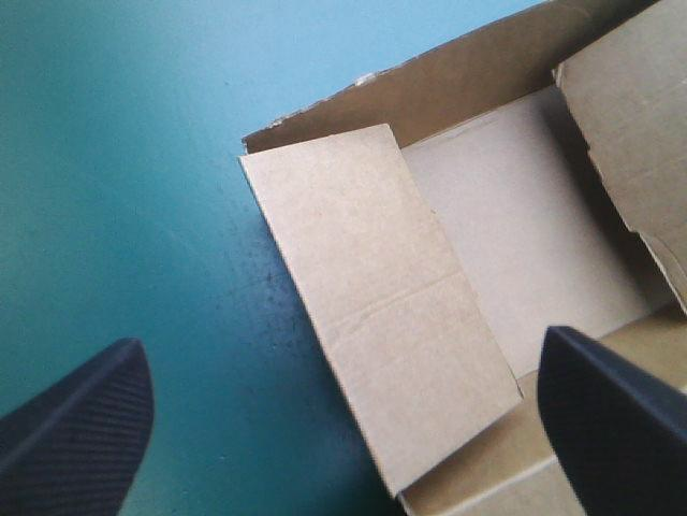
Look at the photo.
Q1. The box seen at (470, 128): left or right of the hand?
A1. Right, I think.

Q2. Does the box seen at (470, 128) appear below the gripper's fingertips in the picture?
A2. No.

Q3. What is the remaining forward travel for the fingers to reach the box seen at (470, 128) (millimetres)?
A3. 283 millimetres or so.

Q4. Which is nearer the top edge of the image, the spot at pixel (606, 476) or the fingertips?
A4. The fingertips are closer to the top edge than the spot at pixel (606, 476).

